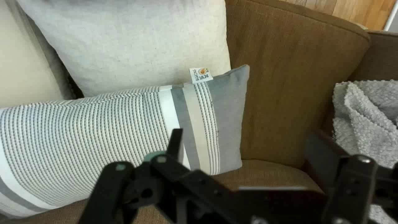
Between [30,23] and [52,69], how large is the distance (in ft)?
0.364

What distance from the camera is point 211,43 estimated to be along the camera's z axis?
51.8cm

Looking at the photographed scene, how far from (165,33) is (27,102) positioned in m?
0.377

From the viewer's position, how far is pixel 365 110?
66.5 cm

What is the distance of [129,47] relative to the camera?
0.470 meters

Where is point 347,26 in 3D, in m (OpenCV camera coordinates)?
(0.434, -0.255, 0.674)

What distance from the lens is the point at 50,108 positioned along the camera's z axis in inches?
18.40

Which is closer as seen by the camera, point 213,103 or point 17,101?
point 213,103

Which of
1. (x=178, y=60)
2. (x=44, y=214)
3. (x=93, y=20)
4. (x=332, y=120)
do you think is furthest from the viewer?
(x=332, y=120)

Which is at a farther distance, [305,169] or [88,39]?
[305,169]

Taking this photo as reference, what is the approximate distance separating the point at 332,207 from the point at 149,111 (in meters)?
0.404

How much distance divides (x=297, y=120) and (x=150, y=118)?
1.938ft

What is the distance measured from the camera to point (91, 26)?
1.444 feet

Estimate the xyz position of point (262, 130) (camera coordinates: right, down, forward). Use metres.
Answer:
(0.231, 0.066, 0.846)

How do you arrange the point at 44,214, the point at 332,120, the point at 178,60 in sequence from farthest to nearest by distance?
the point at 332,120 > the point at 44,214 > the point at 178,60

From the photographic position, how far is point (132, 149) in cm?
47.2

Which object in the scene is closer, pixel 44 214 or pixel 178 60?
pixel 178 60

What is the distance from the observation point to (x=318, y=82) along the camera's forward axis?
2.489 ft

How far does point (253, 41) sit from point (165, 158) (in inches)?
24.89

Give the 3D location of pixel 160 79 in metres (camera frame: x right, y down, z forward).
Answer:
(-0.091, -0.076, 0.524)

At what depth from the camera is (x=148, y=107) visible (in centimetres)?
45.1

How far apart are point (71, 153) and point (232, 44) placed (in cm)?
50.2

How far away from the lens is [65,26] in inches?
17.30
